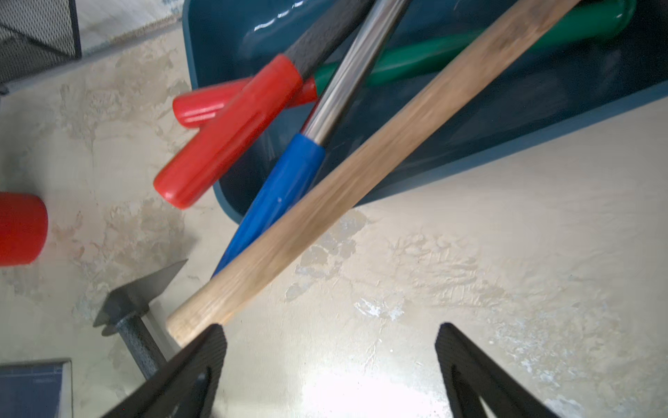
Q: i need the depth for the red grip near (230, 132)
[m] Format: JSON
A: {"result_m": 0.143}
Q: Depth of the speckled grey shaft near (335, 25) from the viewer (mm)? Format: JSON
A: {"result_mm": 165}
